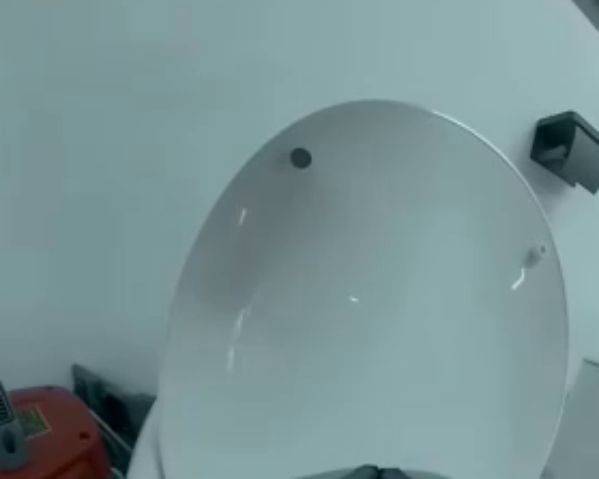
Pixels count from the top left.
Which is closer to where the photo was taken from, pixel (247,76) or pixel (501,411)? Answer: It looks like pixel (501,411) is nearer.
How far from the camera would you say pixel (170,170) is? Answer: 0.548m from the camera.
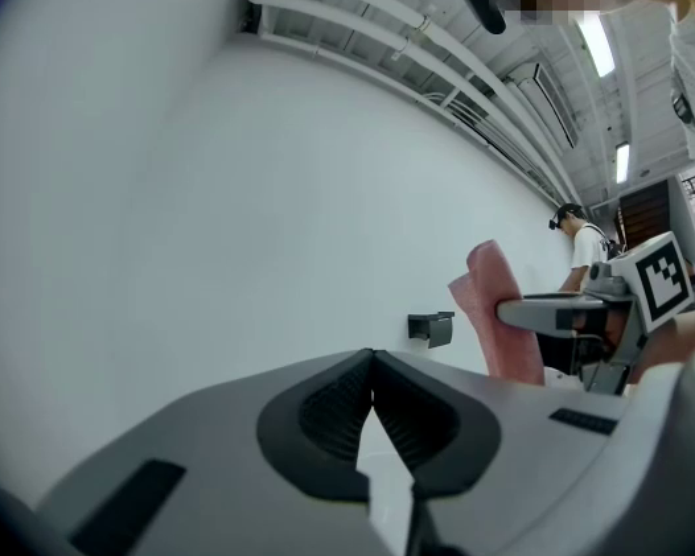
Which is closer to where the photo was taken from, pixel (340,200) or pixel (416,180)? Answer: It looks like pixel (340,200) is nearer.
How far from the camera would you say pixel (201,200) is? Answer: 0.553m from the camera.
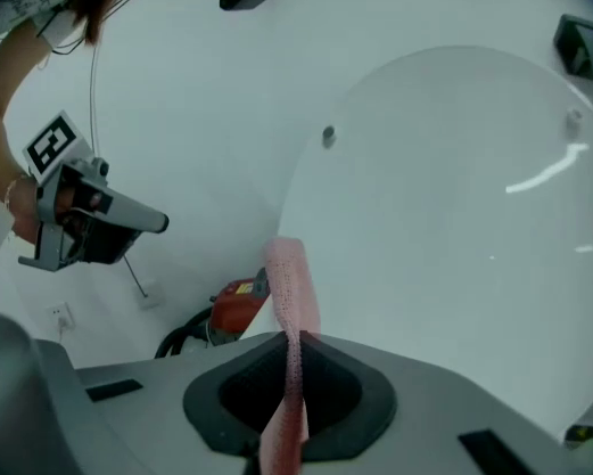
Which is closer to where the photo was taken from, pixel (250,187) or pixel (334,304)? Answer: It looks like pixel (334,304) is nearer.
How far from the camera would you say pixel (438,204) is? Answer: 0.124m from the camera.
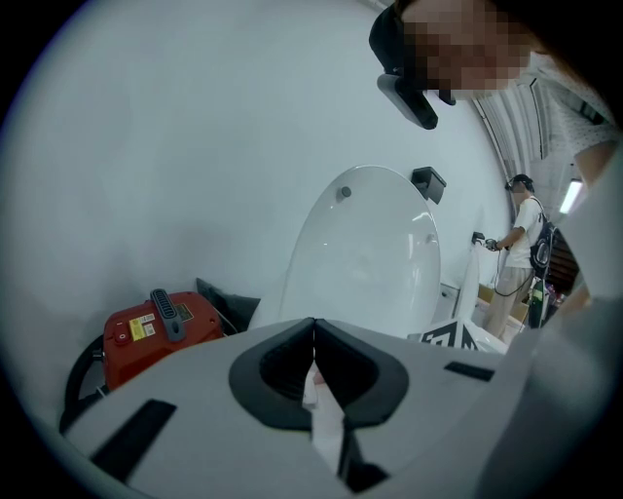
Which is closer to where the photo was taken from, pixel (415,228) or pixel (351,226)? Answer: It looks like pixel (351,226) is nearer.
How far from the camera would you say pixel (373,273) is? Answer: 0.228m from the camera.
